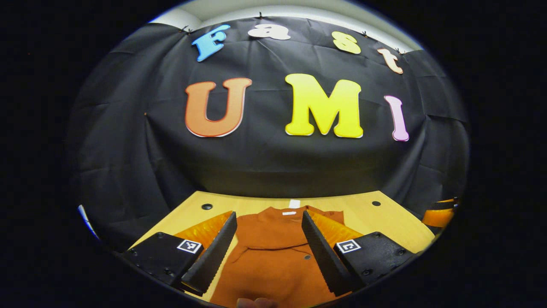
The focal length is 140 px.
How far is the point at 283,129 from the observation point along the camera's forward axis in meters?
0.55

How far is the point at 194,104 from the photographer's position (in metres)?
0.51

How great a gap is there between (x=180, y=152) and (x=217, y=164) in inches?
8.26

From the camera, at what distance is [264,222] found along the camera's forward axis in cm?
48.6

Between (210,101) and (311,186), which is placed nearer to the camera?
(210,101)

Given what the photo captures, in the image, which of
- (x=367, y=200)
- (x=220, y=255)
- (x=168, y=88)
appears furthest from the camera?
(x=367, y=200)

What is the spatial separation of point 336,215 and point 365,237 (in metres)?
0.53

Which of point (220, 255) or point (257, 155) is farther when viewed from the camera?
point (257, 155)

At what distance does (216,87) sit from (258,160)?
0.43 metres

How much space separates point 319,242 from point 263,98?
575 millimetres

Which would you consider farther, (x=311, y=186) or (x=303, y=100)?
(x=311, y=186)

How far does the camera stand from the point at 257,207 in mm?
593

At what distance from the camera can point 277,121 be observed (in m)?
0.55

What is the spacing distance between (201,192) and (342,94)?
0.94 m

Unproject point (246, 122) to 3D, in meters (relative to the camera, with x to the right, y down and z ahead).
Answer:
(-0.109, -0.158, 0.546)

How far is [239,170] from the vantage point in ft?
1.94

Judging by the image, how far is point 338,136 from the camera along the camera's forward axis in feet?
1.83

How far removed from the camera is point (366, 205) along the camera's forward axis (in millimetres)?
547

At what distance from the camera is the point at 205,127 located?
1.760 feet

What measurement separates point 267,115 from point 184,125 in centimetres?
39.1

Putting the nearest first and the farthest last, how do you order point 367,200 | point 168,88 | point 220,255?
point 220,255 → point 168,88 → point 367,200

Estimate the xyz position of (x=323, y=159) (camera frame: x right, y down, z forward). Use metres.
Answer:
(0.222, 0.014, 0.575)

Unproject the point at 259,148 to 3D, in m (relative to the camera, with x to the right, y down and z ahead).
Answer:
(-0.058, -0.037, 0.568)
